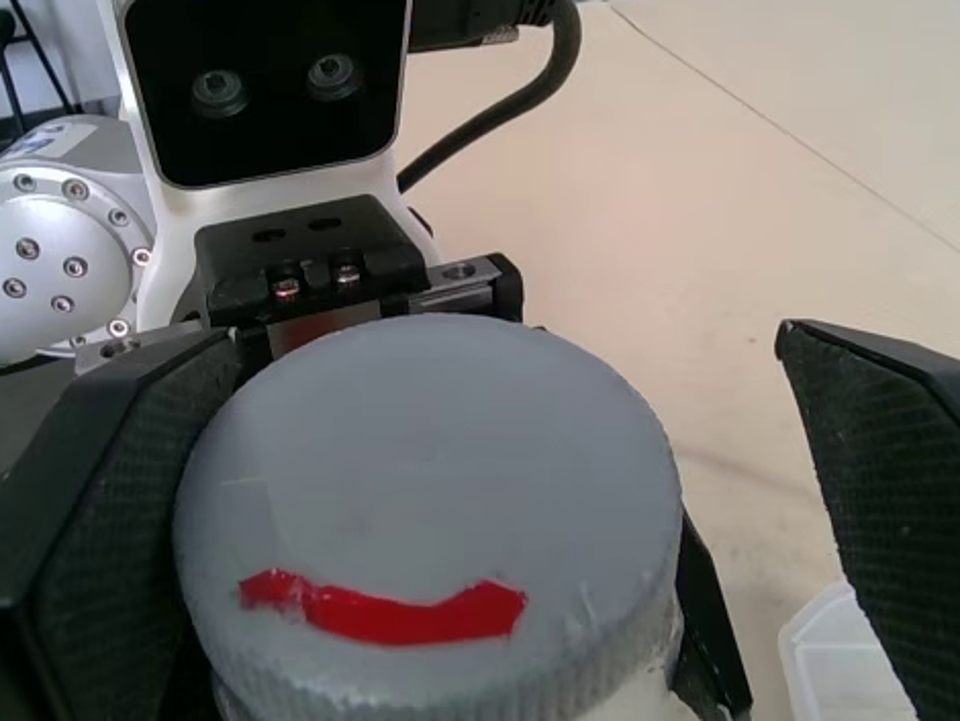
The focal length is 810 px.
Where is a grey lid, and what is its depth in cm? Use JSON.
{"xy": [425, 456], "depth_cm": 7.8}
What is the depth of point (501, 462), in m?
0.077
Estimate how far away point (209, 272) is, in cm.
13.5
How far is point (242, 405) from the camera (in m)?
0.086
